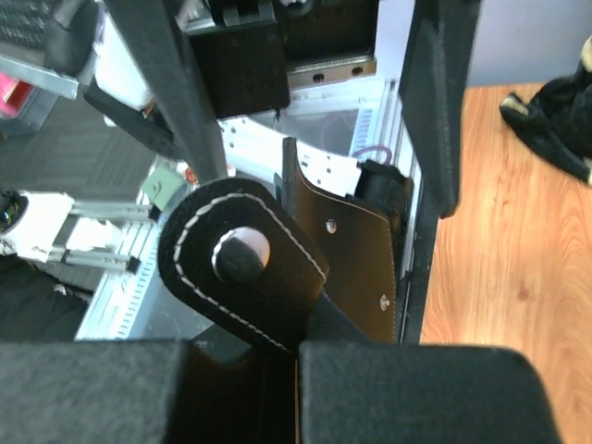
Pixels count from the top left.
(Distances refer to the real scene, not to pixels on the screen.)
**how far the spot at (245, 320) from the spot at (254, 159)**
0.398 m.

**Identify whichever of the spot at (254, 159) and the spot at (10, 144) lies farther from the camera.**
The spot at (10, 144).

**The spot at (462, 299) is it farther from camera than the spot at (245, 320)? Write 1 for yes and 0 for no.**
1

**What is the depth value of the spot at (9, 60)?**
0.563 m.

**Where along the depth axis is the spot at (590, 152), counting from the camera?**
0.485 m.

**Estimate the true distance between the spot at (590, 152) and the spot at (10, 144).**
3.754 m.

